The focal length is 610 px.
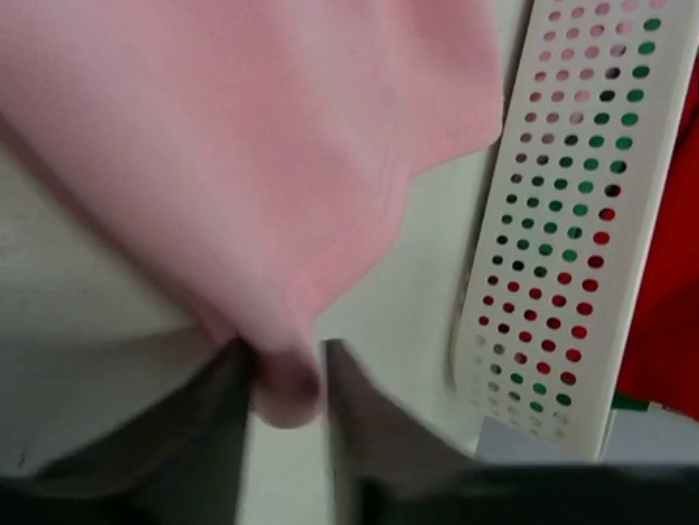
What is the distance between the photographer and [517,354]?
326 mm

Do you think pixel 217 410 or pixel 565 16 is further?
pixel 565 16

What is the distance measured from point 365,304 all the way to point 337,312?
23 mm

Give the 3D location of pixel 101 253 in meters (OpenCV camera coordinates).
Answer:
(-0.052, -0.002, 0.125)

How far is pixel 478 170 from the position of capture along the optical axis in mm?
335

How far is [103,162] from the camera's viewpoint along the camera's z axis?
110 mm

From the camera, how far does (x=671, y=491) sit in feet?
0.108

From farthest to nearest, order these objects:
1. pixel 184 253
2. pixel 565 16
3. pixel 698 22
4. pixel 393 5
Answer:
pixel 565 16
pixel 698 22
pixel 393 5
pixel 184 253

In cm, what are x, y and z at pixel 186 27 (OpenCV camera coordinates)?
(-3.4, -4.8, 12.5)

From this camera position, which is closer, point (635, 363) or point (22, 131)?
point (22, 131)

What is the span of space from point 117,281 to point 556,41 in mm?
280

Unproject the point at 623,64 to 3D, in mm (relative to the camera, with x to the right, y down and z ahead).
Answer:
(131, -95, 304)

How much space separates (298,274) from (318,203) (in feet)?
0.066

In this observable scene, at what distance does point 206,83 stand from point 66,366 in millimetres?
67

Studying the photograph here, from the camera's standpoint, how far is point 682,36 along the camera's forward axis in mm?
287

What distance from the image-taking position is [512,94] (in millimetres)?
341

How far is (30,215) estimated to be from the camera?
0.108m

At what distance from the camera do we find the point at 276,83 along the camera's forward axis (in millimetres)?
146

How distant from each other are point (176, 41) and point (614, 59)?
25.2 cm

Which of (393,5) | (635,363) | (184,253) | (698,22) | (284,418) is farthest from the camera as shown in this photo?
(635,363)

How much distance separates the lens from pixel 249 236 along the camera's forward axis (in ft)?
0.475

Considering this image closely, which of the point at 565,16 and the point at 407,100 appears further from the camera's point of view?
the point at 565,16

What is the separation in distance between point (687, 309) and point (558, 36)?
0.193 metres
